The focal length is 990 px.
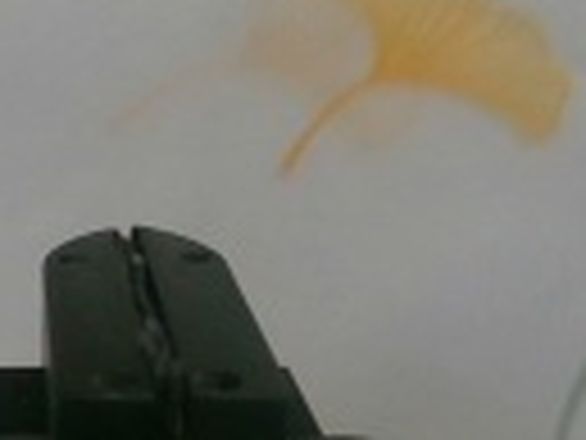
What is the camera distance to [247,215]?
17.9cm

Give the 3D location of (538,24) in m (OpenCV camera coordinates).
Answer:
(0.046, -0.038, 0.214)

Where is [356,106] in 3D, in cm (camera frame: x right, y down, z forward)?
(1.1, -2.1, 19.6)

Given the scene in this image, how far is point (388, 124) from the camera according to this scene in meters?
0.20

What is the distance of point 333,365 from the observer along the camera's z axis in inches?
6.50

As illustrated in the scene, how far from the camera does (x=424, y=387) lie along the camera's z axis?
166 millimetres

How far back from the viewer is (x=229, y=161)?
185 millimetres

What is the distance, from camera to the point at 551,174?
194 millimetres

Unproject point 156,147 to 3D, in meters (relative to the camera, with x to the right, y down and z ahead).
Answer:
(-0.026, -0.014, 0.184)

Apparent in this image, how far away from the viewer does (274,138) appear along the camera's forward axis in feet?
0.62

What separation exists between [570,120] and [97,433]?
0.15m

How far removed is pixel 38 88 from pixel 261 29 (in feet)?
0.15

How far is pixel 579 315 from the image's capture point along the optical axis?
17.8cm

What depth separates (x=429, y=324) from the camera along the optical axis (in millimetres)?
172

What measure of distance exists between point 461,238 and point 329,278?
25 mm

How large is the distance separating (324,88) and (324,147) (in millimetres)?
14
